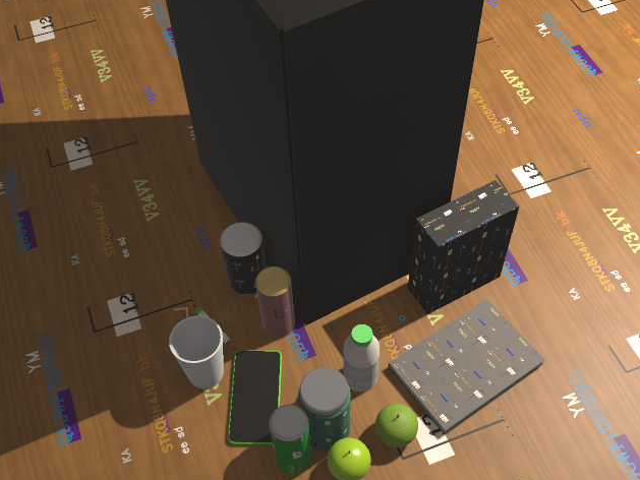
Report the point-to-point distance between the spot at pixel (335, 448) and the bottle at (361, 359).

approximately 0.13 metres

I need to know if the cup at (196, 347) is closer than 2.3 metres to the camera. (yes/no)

yes

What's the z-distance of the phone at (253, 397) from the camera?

approximately 1.29 metres

